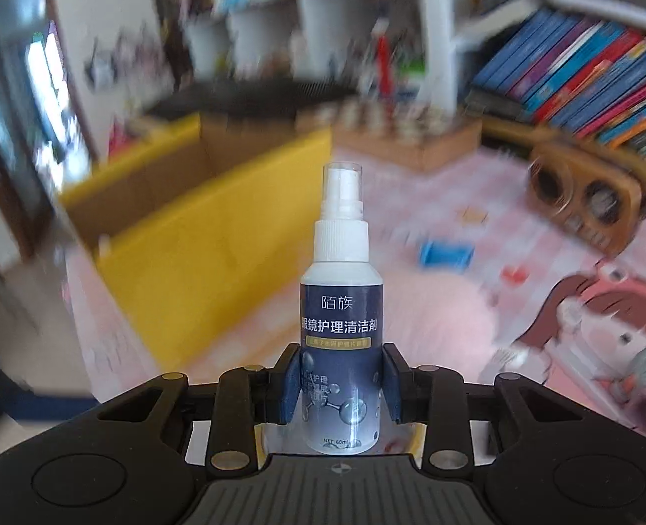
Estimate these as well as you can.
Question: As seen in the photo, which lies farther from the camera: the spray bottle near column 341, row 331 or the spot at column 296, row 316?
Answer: the spot at column 296, row 316

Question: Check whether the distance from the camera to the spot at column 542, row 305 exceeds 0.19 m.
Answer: yes

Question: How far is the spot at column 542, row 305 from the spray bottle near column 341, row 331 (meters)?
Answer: 0.228 m

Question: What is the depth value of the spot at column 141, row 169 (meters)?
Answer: 0.412 m

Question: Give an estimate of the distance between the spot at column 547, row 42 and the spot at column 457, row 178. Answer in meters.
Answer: 0.279 m

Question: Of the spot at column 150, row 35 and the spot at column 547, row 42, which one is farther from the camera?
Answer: the spot at column 150, row 35

